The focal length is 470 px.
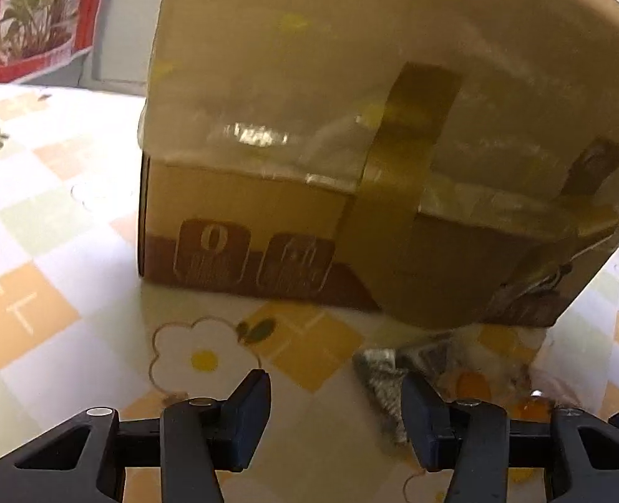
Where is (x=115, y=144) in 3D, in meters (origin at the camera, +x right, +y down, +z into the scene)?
(-0.154, -0.085, 0.341)

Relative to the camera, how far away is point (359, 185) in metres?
0.203

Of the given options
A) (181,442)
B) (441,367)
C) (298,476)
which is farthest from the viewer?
(441,367)

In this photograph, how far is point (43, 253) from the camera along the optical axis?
24.2 cm

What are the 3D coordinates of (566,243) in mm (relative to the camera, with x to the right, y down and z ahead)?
(139, -5, 226)

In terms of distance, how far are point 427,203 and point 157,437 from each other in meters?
0.161

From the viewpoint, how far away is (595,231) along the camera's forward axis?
0.677 ft

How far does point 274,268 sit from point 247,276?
1.6 cm

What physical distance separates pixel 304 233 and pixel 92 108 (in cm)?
26.7

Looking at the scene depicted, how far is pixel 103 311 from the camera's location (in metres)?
0.228

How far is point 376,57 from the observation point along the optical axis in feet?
0.559

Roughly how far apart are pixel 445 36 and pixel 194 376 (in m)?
0.189

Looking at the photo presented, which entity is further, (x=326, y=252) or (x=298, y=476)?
(x=326, y=252)

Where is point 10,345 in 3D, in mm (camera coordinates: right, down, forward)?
(-149, 44, 194)

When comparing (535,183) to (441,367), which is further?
(441,367)

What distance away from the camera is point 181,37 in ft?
0.523

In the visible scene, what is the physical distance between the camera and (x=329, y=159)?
0.659 feet

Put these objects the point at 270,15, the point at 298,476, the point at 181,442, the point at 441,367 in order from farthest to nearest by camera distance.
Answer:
the point at 441,367 → the point at 298,476 → the point at 270,15 → the point at 181,442

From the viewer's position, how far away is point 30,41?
3.066ft

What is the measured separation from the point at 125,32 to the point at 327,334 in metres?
1.497

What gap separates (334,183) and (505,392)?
170mm

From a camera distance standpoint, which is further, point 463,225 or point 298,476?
point 463,225

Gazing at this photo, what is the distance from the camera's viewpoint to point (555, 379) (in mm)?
282
